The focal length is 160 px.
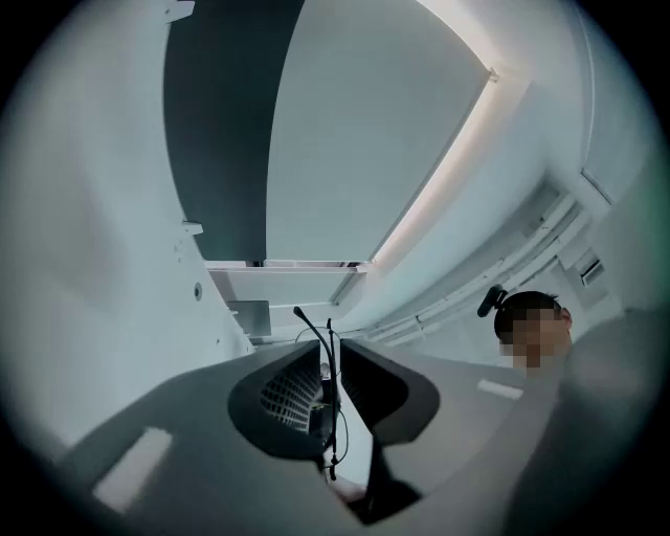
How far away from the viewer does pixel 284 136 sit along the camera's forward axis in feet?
1.359

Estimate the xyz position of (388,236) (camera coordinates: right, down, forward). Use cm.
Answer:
(35.7, -19.7, 96.5)

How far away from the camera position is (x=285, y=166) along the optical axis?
503 mm

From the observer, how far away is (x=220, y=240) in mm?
453

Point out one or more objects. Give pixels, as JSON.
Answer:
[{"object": "person", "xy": [537, 325]}, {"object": "glasses", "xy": [329, 333]}]

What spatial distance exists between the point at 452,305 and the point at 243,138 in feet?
7.388

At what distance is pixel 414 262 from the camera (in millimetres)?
1053

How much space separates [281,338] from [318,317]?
2.451 feet

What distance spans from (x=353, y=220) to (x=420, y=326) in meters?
1.806

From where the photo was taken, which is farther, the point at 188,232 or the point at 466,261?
the point at 466,261

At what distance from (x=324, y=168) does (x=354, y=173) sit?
0.130 m

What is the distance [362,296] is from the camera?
1349 mm

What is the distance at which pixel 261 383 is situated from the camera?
0.180 ft

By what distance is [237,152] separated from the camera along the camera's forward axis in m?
0.281

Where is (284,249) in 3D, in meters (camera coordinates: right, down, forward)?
(-0.271, -0.096, 0.853)

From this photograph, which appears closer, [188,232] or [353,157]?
[188,232]

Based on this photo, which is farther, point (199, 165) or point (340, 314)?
point (340, 314)

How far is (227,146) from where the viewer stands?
0.263 metres
